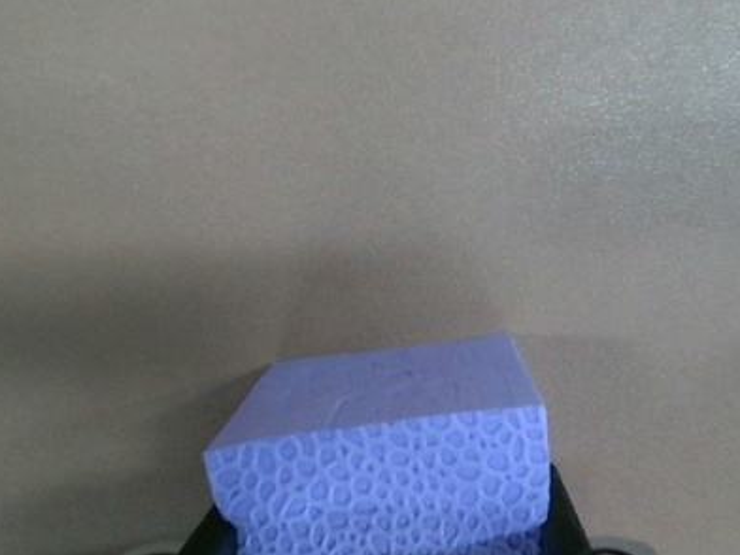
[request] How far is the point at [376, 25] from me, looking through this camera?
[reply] Looks like 6.9 in.
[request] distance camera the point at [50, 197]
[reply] That's 7.4 in.
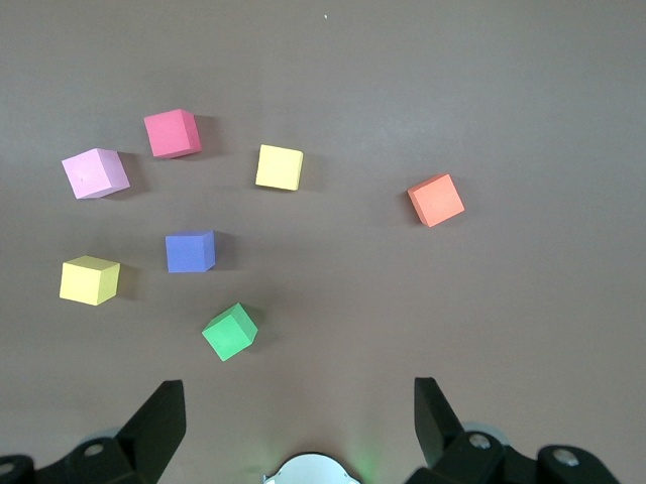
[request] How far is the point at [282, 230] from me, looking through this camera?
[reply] Looks like 26.3 in.
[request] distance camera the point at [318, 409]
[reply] That's 28.5 in.
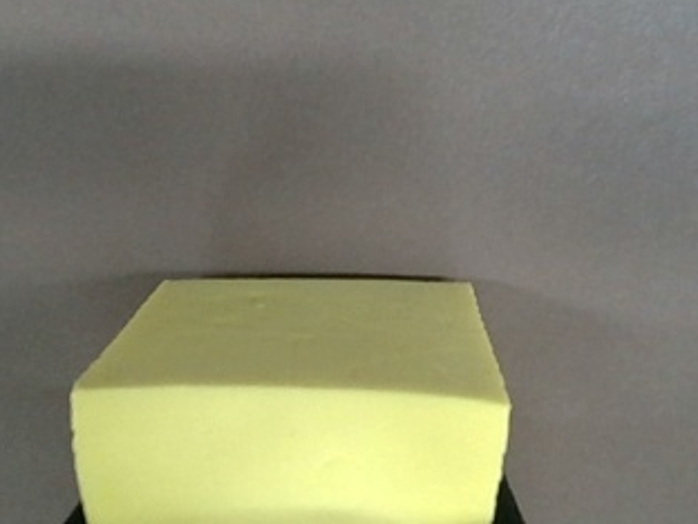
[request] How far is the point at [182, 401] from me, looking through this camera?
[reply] Looks like 4.7 in.
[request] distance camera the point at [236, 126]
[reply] That's 7.1 in.
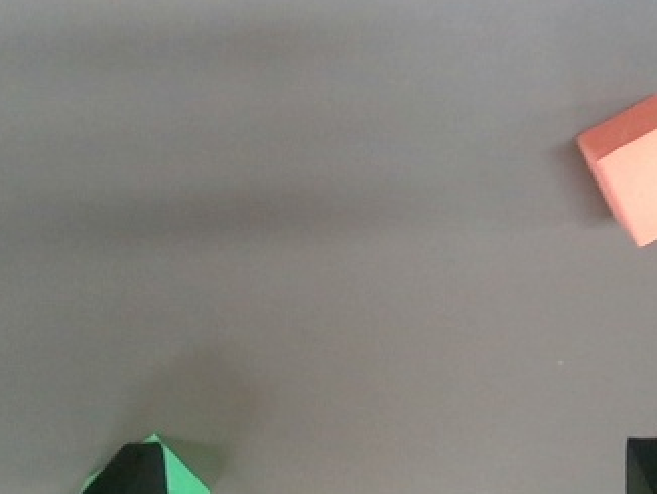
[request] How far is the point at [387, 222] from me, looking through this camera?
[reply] Looks like 20.0 in.
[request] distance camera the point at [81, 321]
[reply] That's 21.4 in.
